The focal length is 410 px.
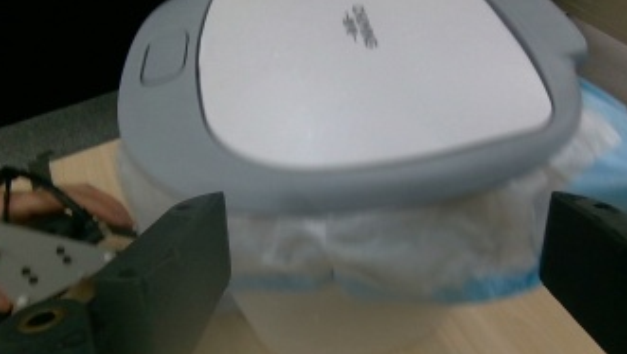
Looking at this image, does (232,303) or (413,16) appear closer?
(413,16)

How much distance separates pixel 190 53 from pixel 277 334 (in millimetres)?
201

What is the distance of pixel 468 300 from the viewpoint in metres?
0.174

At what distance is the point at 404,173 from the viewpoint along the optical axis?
149 mm

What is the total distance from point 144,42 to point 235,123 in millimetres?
85

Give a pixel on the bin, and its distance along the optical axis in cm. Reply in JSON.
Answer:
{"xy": [345, 142], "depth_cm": 15.6}

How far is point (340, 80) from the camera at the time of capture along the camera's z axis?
178mm

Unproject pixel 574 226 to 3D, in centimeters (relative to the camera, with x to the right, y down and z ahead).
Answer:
(5.5, 1.0, 8.1)

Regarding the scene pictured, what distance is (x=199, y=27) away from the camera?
0.215 metres

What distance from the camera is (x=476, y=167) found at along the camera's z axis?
151 millimetres

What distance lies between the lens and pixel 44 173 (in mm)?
499

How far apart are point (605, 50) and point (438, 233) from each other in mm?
1699

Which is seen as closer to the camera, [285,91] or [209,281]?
[209,281]

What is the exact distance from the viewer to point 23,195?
1.071 feet

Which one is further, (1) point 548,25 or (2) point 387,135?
(1) point 548,25

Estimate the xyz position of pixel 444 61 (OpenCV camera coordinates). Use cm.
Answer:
(5.8, -5.2, 18.1)

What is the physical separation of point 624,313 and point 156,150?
0.508 ft

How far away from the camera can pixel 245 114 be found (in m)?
0.171
